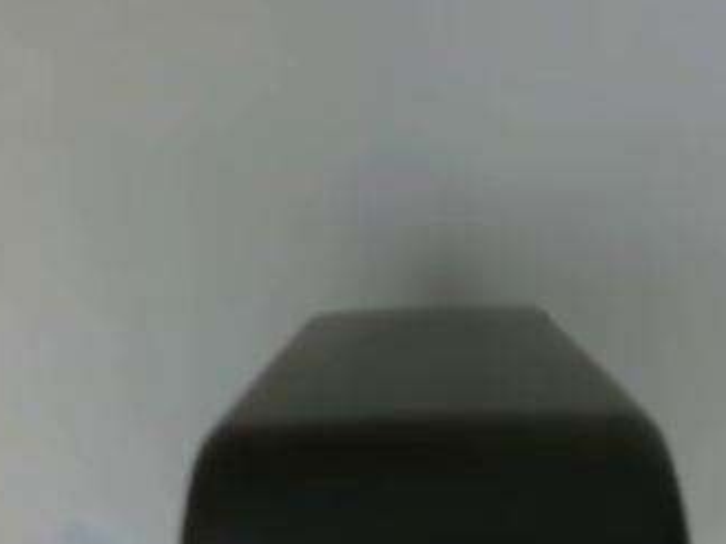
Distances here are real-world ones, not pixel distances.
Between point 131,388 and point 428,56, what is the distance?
73mm

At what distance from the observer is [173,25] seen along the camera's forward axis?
8.62 inches

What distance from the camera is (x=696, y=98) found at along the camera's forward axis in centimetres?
22.3

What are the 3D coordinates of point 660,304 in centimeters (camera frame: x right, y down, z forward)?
(5.0, 0.5, 22.5)

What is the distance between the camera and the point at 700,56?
223mm

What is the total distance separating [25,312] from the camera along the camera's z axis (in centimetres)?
22.2

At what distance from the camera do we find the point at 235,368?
8.81 inches

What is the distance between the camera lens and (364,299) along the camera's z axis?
0.733 feet

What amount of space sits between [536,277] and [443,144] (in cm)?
2.7

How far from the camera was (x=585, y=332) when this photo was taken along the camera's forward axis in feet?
0.74

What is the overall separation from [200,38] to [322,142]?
0.03 meters

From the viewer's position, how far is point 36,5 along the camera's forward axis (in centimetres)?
21.8

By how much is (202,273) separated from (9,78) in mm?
43

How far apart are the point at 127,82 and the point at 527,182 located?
0.07 meters

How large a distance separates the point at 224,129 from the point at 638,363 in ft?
0.26

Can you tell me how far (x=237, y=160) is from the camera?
221mm

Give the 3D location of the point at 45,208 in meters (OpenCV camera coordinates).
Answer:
(-0.051, -0.010, 0.220)

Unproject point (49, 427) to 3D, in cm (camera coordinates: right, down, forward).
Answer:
(-5.1, 2.6, 22.3)
